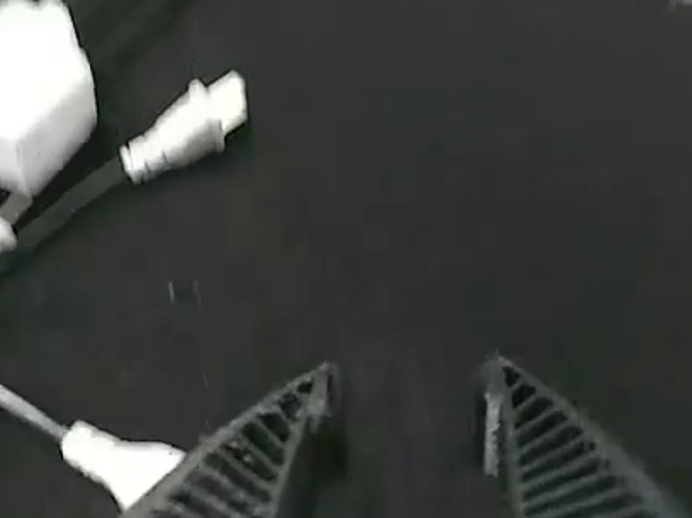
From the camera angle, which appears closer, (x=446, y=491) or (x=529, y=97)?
(x=446, y=491)

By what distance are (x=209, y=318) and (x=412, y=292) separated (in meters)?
0.07

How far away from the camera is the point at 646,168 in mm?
317

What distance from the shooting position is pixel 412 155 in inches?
12.27

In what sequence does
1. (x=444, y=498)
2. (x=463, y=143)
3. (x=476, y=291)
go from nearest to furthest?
(x=444, y=498) → (x=476, y=291) → (x=463, y=143)

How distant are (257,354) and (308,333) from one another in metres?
0.02

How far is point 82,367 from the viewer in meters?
0.26

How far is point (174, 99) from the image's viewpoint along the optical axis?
317 mm

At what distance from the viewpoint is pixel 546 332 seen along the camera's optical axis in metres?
0.27

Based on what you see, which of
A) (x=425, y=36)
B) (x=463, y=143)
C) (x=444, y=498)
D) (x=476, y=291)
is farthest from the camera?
(x=425, y=36)

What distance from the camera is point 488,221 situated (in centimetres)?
29.7

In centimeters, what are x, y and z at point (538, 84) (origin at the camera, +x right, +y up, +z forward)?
(8.5, 7.8, 33.8)

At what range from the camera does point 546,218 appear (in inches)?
11.80

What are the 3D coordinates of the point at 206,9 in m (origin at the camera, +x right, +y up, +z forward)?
(-0.061, 0.109, 0.346)

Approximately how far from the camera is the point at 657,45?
35.7cm

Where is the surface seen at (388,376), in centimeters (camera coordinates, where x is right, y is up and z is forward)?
(1.4, -4.0, 26.1)

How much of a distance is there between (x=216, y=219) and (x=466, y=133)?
109 millimetres

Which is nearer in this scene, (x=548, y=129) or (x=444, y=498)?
(x=444, y=498)

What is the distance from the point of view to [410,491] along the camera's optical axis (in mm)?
241

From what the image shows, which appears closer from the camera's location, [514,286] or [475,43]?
[514,286]

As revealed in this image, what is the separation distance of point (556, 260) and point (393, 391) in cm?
8.4

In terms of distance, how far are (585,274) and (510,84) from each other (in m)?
0.10

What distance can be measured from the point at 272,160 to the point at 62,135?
75mm
